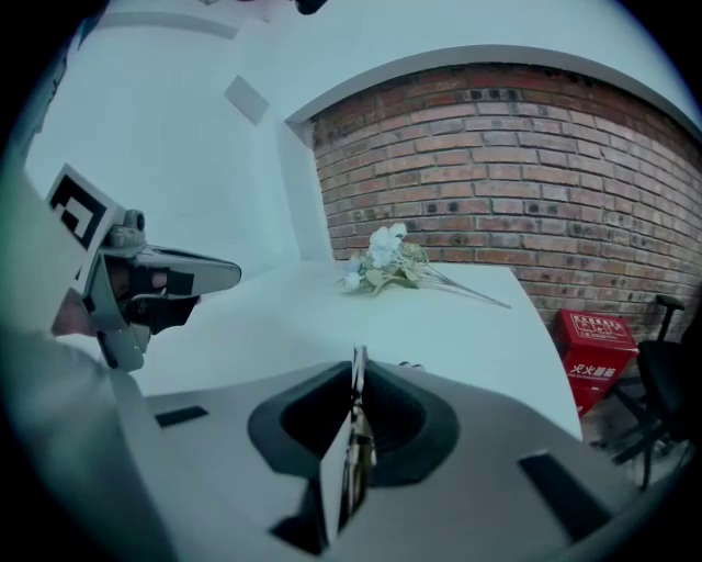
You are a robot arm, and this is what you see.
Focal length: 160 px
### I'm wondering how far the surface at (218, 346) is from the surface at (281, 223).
61.2 cm

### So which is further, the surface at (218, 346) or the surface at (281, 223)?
The surface at (281, 223)

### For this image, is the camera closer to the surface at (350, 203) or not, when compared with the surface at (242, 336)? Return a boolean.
False

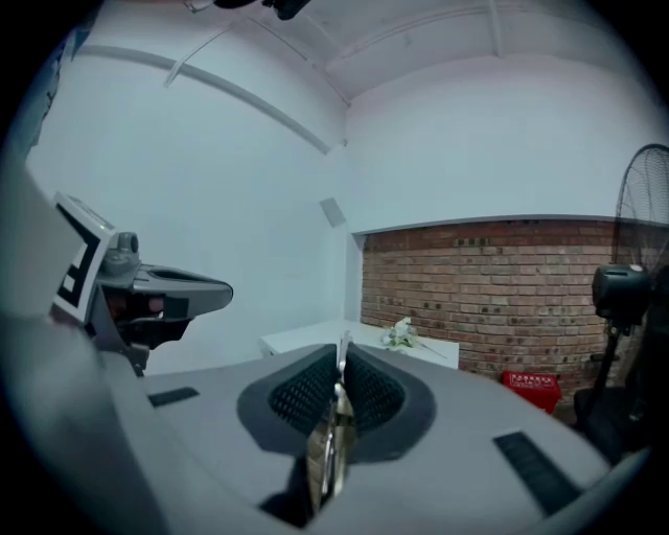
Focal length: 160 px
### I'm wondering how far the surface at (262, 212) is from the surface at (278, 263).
31.2 cm

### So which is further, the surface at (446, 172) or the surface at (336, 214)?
The surface at (336, 214)

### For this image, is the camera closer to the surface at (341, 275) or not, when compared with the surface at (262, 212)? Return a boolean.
False

